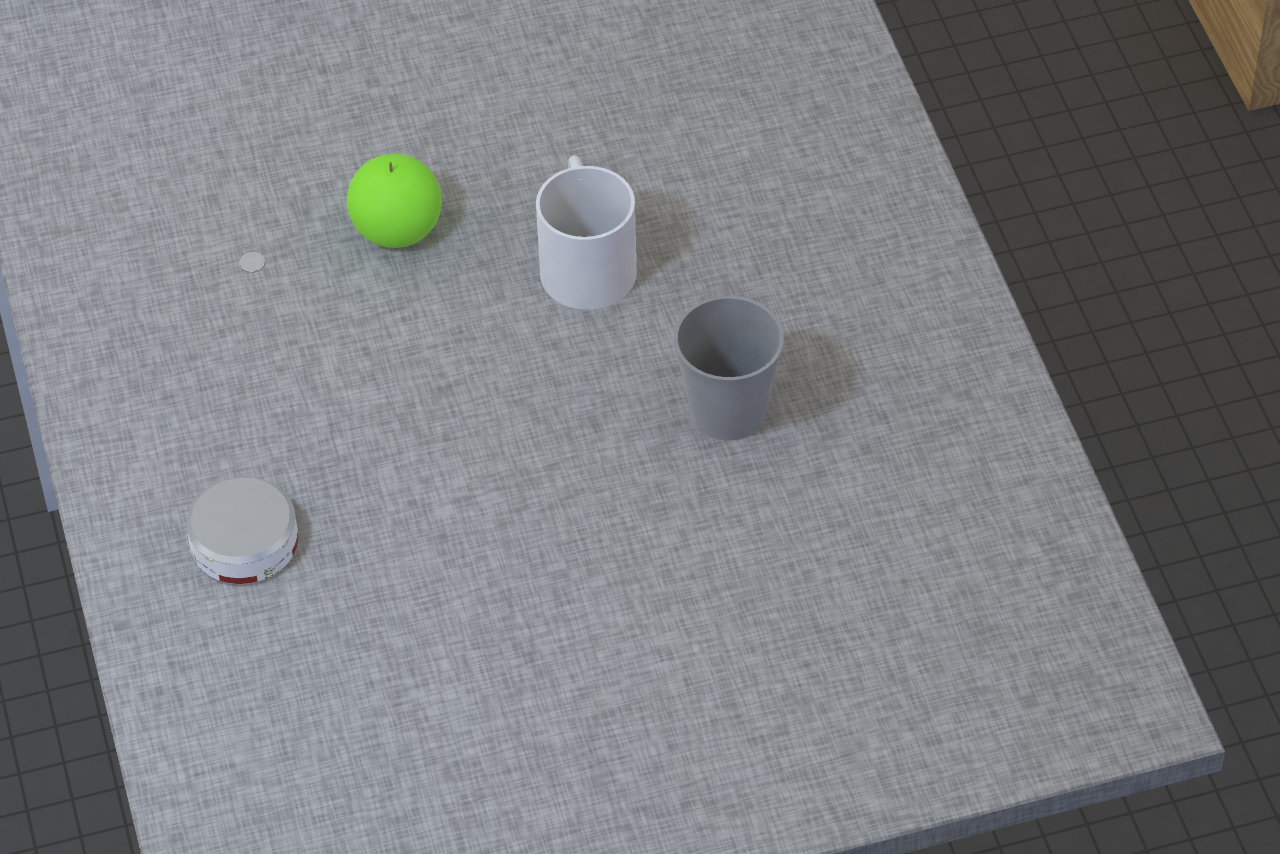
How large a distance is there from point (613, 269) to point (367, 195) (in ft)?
0.702

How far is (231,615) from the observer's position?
281.5 centimetres

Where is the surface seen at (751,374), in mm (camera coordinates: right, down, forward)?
(87, -41, 2836)

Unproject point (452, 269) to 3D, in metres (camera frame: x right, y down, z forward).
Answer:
(-0.156, -0.131, 3.031)

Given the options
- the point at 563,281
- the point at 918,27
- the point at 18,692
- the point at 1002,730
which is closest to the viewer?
the point at 1002,730

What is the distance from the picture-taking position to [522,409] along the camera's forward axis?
2.937 meters

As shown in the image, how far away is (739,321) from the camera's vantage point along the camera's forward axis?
289.9 centimetres

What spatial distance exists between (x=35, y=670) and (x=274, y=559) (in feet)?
3.118

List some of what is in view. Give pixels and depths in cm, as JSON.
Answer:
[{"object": "can", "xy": [242, 530], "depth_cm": 282.2}, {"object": "mug", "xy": [586, 236], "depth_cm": 304.6}]

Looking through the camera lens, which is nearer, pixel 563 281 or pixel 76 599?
pixel 563 281

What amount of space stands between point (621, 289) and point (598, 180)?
0.092 m

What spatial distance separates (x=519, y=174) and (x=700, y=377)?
34.4cm

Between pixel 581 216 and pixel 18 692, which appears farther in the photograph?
pixel 18 692

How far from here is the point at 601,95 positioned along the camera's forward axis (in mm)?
3152

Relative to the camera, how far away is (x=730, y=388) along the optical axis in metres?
2.844

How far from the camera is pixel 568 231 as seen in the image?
9.961ft

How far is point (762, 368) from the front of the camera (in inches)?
111.78

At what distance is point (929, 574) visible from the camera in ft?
9.278
